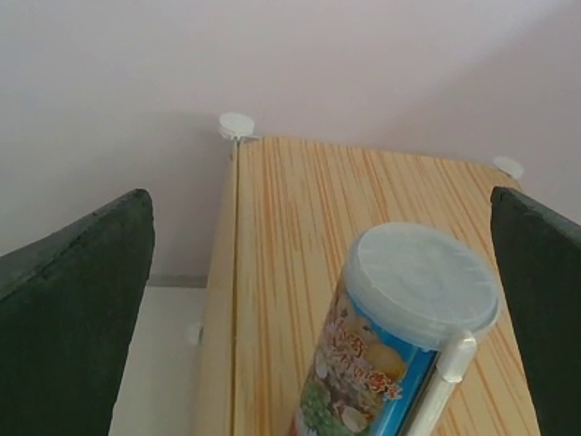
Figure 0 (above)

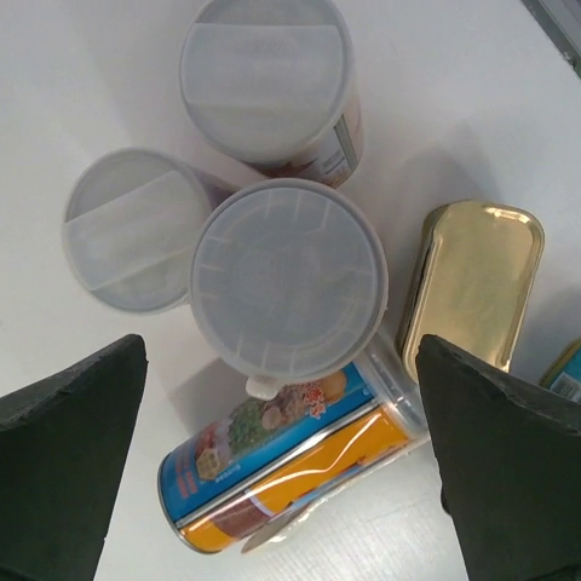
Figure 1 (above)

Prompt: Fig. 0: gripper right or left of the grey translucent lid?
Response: left

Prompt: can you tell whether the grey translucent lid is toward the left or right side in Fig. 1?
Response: left

